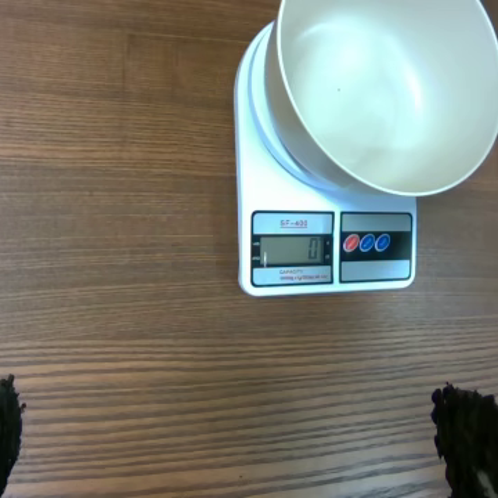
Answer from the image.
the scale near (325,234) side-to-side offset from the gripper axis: right 6.6 cm
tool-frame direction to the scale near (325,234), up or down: down
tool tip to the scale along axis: 24.2 cm
